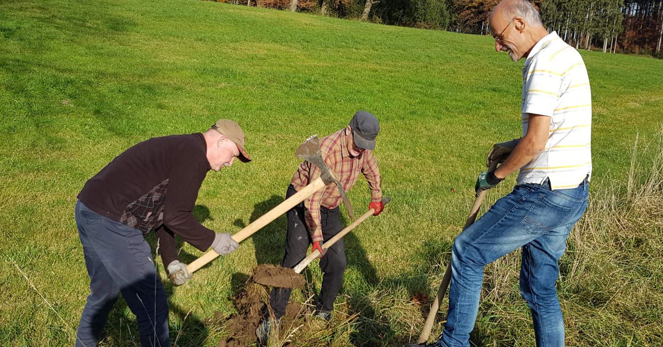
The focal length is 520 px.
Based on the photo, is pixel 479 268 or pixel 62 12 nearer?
pixel 479 268

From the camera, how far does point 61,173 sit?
7104 millimetres

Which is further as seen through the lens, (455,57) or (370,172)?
(455,57)

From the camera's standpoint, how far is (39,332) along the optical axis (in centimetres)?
389

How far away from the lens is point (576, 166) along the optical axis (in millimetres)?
2992

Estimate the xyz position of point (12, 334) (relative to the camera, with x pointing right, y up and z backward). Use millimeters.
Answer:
(-2478, -1247, -3834)

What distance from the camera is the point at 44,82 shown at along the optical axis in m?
10.7

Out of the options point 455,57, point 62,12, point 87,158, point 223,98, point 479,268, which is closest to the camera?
point 479,268

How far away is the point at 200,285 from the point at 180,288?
0.62 ft

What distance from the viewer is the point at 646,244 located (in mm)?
5994

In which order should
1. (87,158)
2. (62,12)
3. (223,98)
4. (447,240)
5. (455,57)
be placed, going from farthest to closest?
1. (455,57)
2. (62,12)
3. (223,98)
4. (87,158)
5. (447,240)

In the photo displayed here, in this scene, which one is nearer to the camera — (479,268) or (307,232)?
(479,268)

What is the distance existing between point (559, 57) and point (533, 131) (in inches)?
16.7

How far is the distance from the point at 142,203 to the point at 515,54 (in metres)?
2.46

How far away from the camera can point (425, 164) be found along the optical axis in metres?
9.86

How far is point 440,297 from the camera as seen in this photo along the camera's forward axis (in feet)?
11.5

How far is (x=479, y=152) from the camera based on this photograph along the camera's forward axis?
11.2 metres

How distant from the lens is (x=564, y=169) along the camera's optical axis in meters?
2.98

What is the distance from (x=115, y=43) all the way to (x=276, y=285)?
44.4 feet

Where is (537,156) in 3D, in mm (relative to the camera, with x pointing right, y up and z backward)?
(1159, 91, -3037)

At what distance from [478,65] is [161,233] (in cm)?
1970

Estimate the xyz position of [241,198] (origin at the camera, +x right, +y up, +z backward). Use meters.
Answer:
(-1.25, -0.34, -7.09)

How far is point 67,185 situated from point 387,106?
29.1 feet
